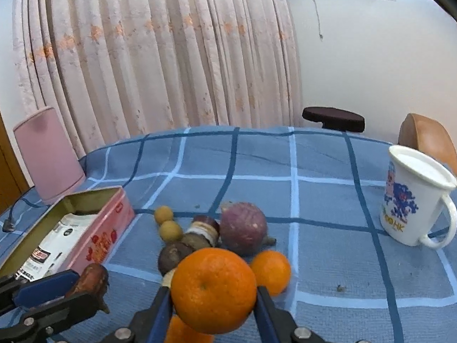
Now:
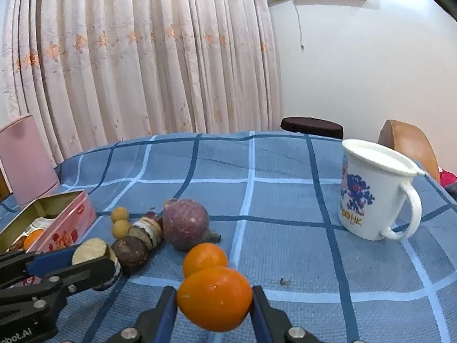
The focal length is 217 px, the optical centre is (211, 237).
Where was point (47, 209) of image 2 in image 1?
[77, 205]
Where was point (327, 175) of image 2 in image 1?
[367, 176]
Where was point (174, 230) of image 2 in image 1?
[235, 236]
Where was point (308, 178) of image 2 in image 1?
[349, 179]
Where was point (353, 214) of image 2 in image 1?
[397, 220]
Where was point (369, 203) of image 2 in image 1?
[413, 212]
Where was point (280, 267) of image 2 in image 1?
[336, 273]
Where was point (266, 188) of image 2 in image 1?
[311, 188]
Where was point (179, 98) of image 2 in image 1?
[200, 87]
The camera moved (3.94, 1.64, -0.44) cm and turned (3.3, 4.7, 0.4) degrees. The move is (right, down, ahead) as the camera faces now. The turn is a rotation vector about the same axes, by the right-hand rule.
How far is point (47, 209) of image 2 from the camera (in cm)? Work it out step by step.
In image 1: (77, 205)
Lens distortion: too large to triangulate
Estimated depth ~ 31.5 cm
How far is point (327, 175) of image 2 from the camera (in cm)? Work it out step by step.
In image 1: (367, 176)
Lens distortion: too large to triangulate
Estimated depth ~ 29.6 cm
